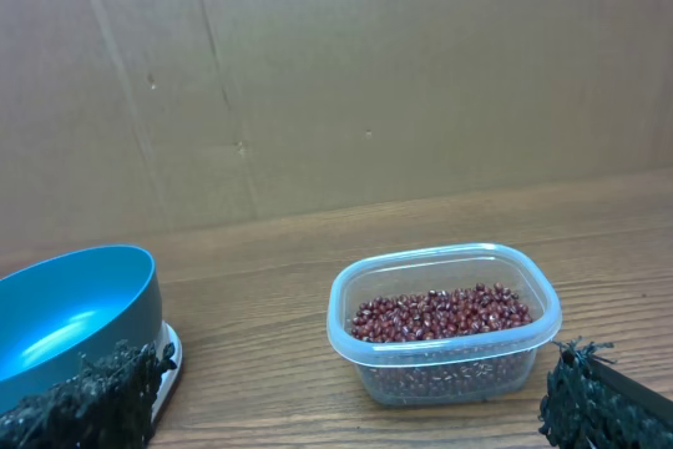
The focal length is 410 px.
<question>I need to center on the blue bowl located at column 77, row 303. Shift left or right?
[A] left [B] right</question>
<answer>A</answer>
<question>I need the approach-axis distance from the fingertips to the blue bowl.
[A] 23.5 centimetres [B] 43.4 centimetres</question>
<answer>A</answer>
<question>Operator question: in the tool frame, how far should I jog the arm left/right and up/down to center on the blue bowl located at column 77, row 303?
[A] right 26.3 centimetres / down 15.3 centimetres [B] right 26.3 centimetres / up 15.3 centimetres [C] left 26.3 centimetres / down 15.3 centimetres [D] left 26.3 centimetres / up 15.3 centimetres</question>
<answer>C</answer>
